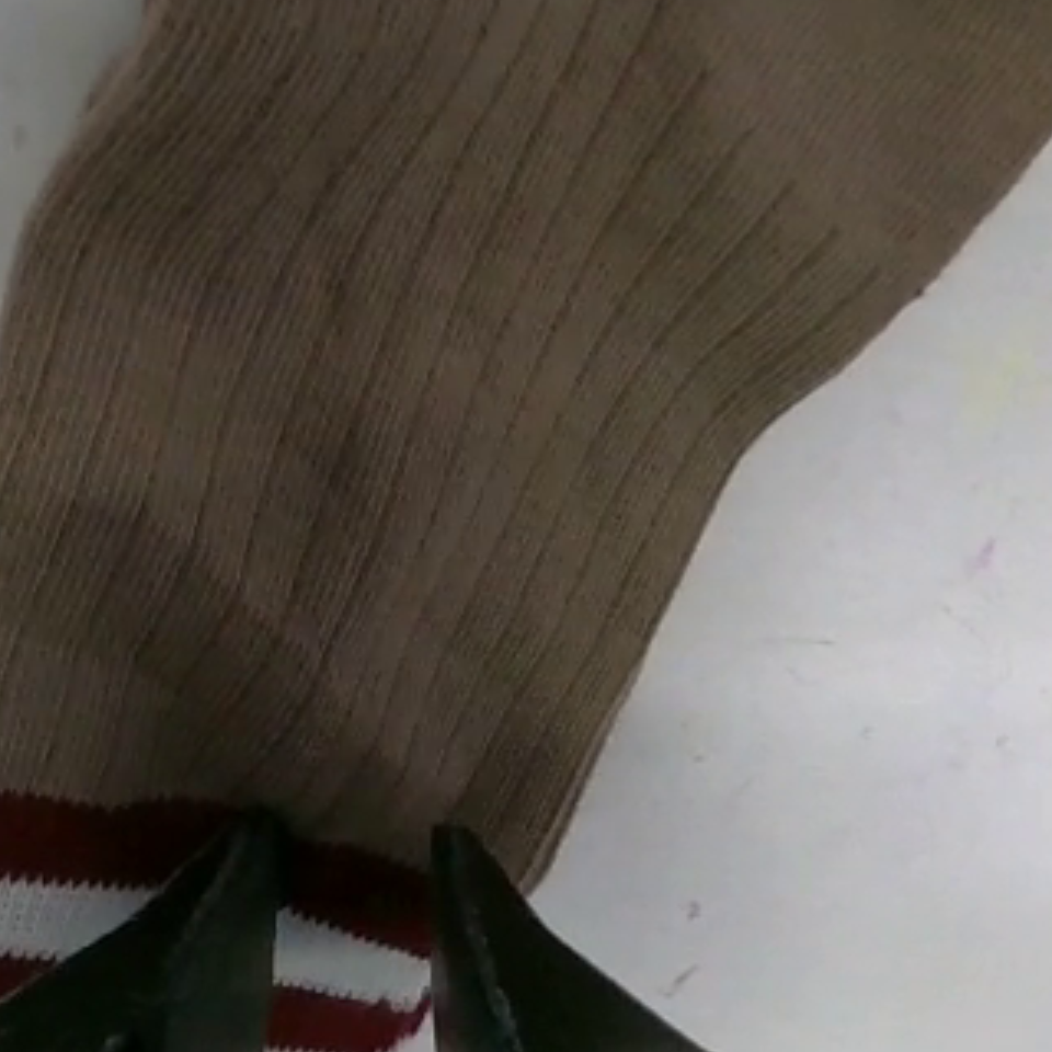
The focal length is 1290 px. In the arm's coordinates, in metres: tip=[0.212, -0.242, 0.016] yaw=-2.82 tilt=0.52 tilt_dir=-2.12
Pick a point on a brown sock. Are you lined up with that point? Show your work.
Brown sock: pixel (465, 215)
Going straight down, the gripper lands at: (346, 842)
Offset right in the picture ~ 0.016 m
Offset up in the picture ~ 0.067 m
Picture right, in the arm's axes = (cos(yaw), sin(yaw)) = (cos(-2.82), sin(-2.82)) = (-0.949, -0.316)
Picture up, in the arm's axes = (-sin(yaw), cos(yaw)) = (0.316, -0.949)
Move = offset right * picture right + offset up * picture up = 0.016 * (-0.949, -0.316) + 0.067 * (0.316, -0.949) = (0.006, -0.069) m
Goal = tip + move = (0.212, -0.242) + (0.006, -0.069) = (0.218, -0.311) m
Length of the move = sqrt(0.006**2 + (-0.069)**2) = 0.069 m
Lined up (within 0.02 m)? 0.069 >= 0.02, so no
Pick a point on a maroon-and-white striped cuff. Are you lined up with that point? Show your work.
Maroon-and-white striped cuff: pixel (4, 882)
Going straight down, the gripper lands at: (346, 842)
Offset right in the picture ~ -0.038 m
Offset up in the picture ~ 0.007 m (measured parallel to the ground, though from here the point appears below the landing spot)
Picture right, in the arm's axes = (cos(yaw), sin(yaw)) = (cos(-2.82), sin(-2.82)) = (-0.949, -0.316)
Picture up, in the arm's axes = (-sin(yaw), cos(yaw)) = (0.316, -0.949)
Move = offset right * picture right + offset up * picture up = -0.038 * (-0.949, -0.316) + 0.007 * (0.316, -0.949) = (0.038, 0.005) m
Goal = tip + move = (0.212, -0.242) + (0.038, 0.005) = (0.250, -0.237) m
Length of the move = sqrt(0.038**2 + 0.005**2) = 0.038 m
Lined up (within 0.02 m)? 0.038 >= 0.02, so no
